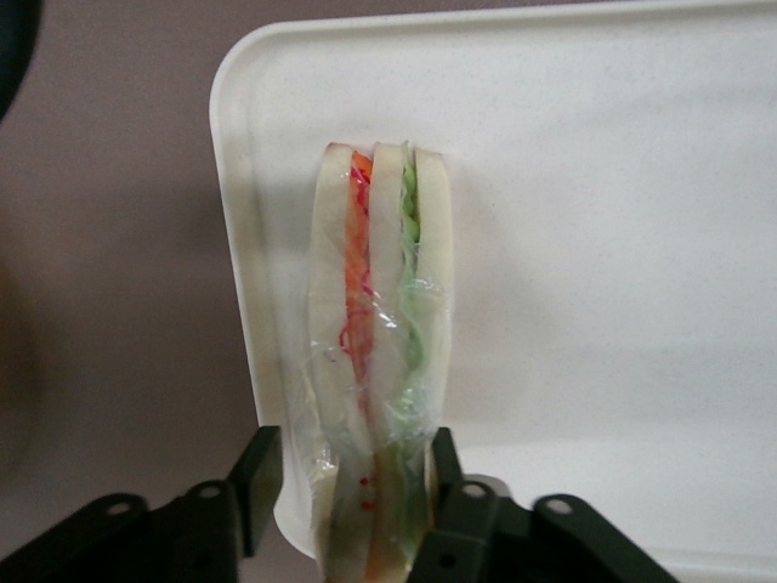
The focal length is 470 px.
Question: Horizontal alignment with the cream tray at (x=608, y=243) requires moving which way, left or right?
Answer: right

Question: What left/right and up/down correction puts the sandwich at (x=383, y=305) dead ahead of the jaws, in metres?
Answer: right by 0.009, up by 0.053

Question: In the image, to point at the cream tray at (x=608, y=243), up or down for the end effector?
Answer: up

Question: Teleop check — nudging the hand 0.03 m forward, would it still be short of the cream tray at (x=608, y=243)?
Answer: Yes

